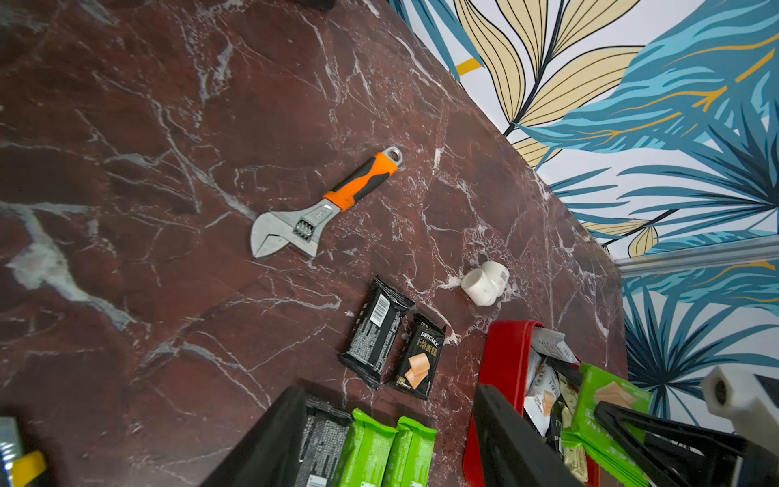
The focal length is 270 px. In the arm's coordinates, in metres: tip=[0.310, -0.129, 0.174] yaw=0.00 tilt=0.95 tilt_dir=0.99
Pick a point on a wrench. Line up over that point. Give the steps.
Wrench: at (321, 206)
Spot straight below the gripper: (267, 356)
Offset right in the picture ≈ 0.032 m
Offset up in the picture ≈ 0.124 m
Picture right, in the arm's axes = (cos(yaw), sin(yaw)) = (cos(0.00), sin(0.00)) = (1.000, 0.000)
Picture up, in the arm's axes = (-sin(yaw), cos(yaw)) = (0.000, 1.000)
Move = offset right × picture right + offset up × picture up = 0.032 × (1.000, 0.000) + 0.124 × (0.000, 1.000) = (0.032, 0.124) m
Target = tip + move = (0.310, -0.129) + (0.032, 0.124) = (0.342, -0.005) m
Length of the move = √(0.032² + 0.124²) = 0.128 m
Lined up before the move (within 0.02 m)? 0.128 ≥ 0.02, so no
